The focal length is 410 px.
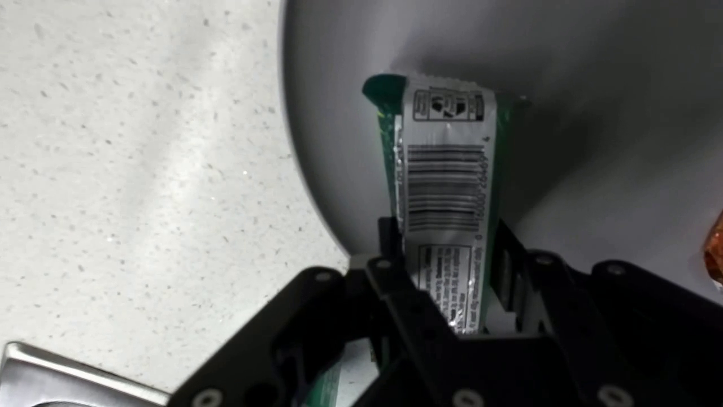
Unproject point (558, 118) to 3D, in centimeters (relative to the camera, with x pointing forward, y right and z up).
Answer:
(17.4, 8.1, 3.6)

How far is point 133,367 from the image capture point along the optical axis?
0.858ft

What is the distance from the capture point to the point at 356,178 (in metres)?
0.192

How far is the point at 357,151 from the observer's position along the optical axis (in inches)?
7.31

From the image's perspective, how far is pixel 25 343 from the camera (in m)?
0.254

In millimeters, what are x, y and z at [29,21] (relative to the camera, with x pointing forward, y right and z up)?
(169, -137, 74)

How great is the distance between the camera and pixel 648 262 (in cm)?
20.1

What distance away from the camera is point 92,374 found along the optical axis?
0.261 meters

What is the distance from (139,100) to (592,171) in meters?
0.202

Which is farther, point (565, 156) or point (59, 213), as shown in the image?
point (59, 213)

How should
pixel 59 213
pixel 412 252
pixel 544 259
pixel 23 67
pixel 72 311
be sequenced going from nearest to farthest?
pixel 544 259
pixel 412 252
pixel 23 67
pixel 59 213
pixel 72 311

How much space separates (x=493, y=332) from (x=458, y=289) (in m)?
0.075

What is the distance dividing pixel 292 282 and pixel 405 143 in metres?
0.059

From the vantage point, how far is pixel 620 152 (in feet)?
0.585

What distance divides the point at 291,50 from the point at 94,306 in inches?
7.45

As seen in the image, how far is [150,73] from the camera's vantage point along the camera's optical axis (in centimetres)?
17.6

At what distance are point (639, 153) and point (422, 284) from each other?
4.35 inches

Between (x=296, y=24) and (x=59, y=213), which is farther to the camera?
(x=59, y=213)

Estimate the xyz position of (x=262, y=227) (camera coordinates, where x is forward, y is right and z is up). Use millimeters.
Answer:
(208, -51, -12)

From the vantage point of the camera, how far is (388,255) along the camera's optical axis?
13.6cm

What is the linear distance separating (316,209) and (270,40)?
73mm

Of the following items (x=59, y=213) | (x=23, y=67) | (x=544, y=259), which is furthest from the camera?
(x=59, y=213)
